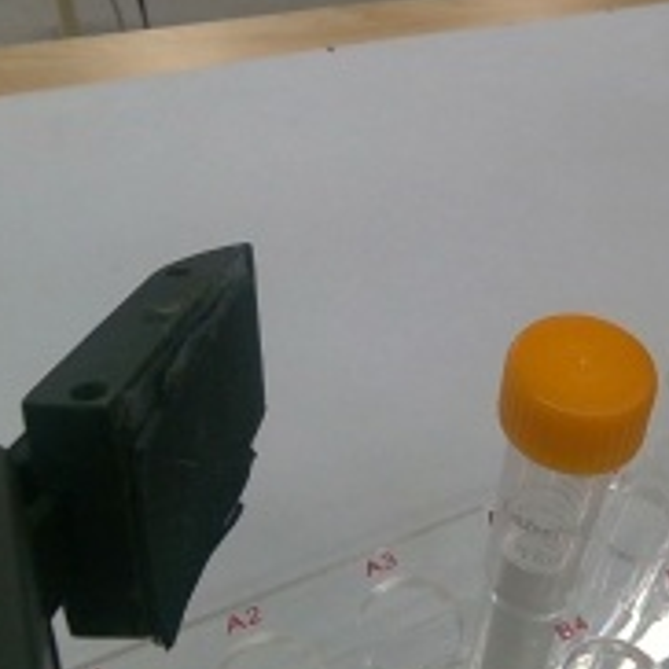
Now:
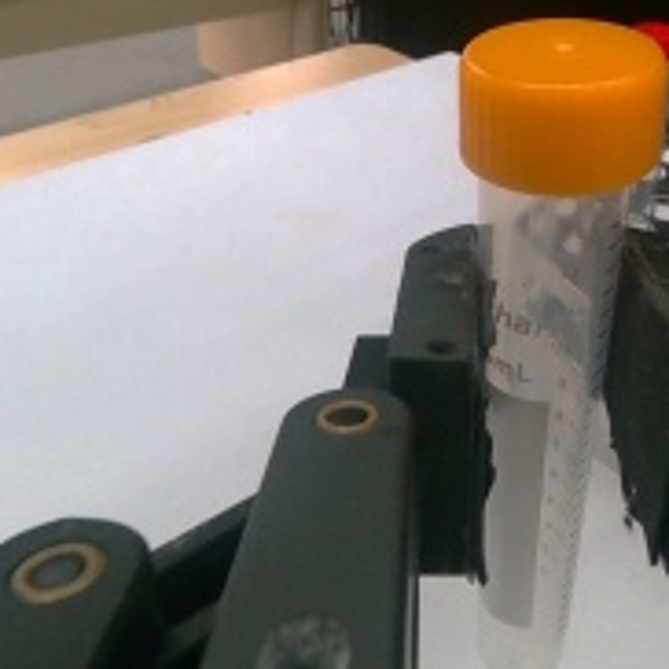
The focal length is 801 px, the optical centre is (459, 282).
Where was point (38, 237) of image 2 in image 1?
[430, 91]
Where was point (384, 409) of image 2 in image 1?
on the gripper
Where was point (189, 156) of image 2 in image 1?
[555, 43]
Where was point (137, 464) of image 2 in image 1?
[542, 302]
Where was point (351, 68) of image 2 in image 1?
out of view
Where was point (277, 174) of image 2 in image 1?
[641, 73]
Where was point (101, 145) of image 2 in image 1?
[464, 23]
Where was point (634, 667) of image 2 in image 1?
out of view
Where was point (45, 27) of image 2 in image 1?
out of view
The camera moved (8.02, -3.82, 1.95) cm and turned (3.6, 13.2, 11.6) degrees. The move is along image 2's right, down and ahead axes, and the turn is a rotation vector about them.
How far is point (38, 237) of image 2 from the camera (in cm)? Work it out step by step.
Match in image 1: (430, 91)
Lens distortion: small
Corrected for the turn = (430, 91) rotated by (-3.6, -13.2, -11.6) degrees = (209, 166)
Shift in x = 209 − 38 = 171 px
Pixels from centre = 209 − 459 = -250 px
Depth = (focal length × move right − pixels from centre × move ahead) / shift = (801 × 8.02 − (-250) × 1.95) / 171 = (6424.02 − (-487.5)) / 171 = 6911.52 / 171 = 40.4 cm
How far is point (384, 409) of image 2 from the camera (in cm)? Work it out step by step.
Match in image 1: it moves with the camera, so can't triangulate
Depth ≈ 7.0 cm
